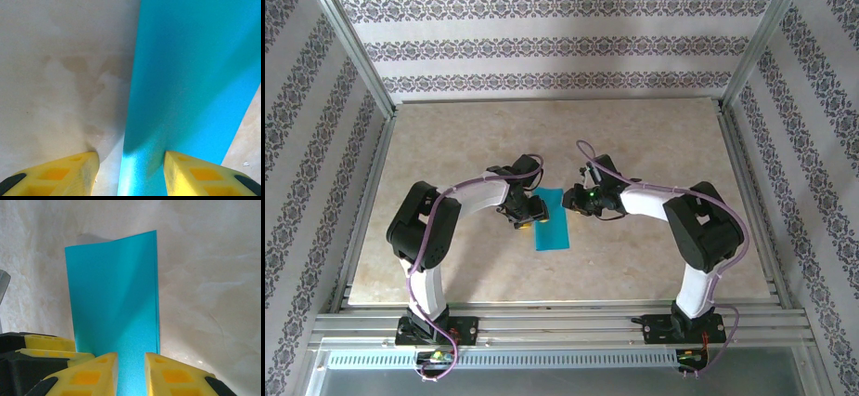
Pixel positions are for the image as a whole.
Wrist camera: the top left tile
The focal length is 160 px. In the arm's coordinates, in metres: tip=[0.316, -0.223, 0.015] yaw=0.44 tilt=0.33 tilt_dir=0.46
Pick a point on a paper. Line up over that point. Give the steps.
Paper: at (192, 81)
Spot straight below the gripper: (129, 158)
Error right in the image ≈ 0.034 m
Error up in the image ≈ 0.042 m
Image right, in the arm's axes = (cos(yaw), sin(yaw)) = (cos(0.44), sin(0.44)) = (0.905, 0.426)
Image up, in the arm's axes = (-sin(yaw), cos(yaw)) = (-0.426, 0.905)
Move = error right · image right + error up · image up = 0.034 · (0.905, 0.426) + 0.042 · (-0.426, 0.905) = (0.013, 0.052) m
Target = tip + move = (0.316, -0.223) + (0.013, 0.052) = (0.329, -0.171) m
Length of the move = √(0.013² + 0.052²) = 0.054 m
Lined up already (within 0.02 m)? 0.054 ≥ 0.02, so no
